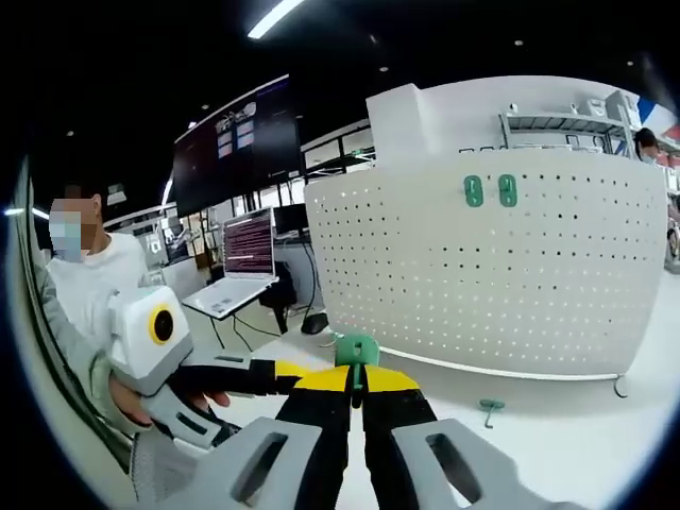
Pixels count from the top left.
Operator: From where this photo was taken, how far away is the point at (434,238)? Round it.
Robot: 33 centimetres.
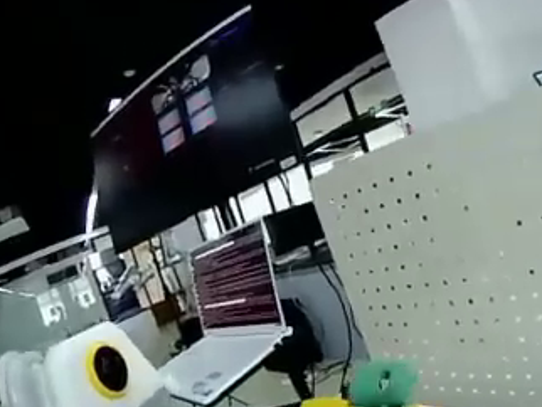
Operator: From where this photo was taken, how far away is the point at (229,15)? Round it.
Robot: 67 centimetres.
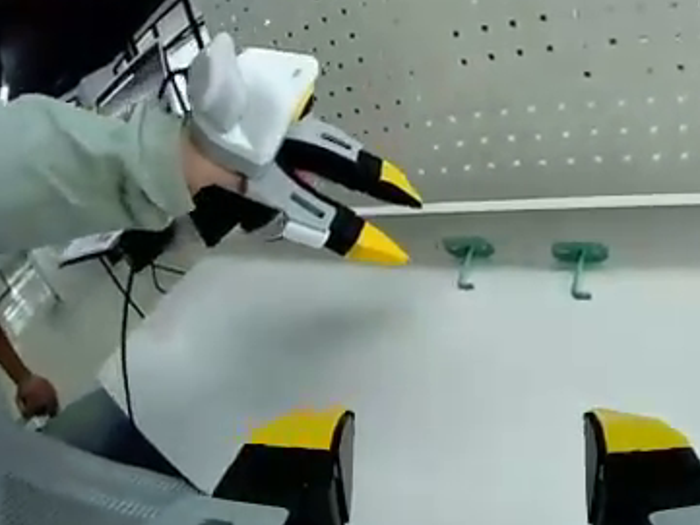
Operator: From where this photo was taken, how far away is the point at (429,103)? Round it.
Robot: 35 centimetres.
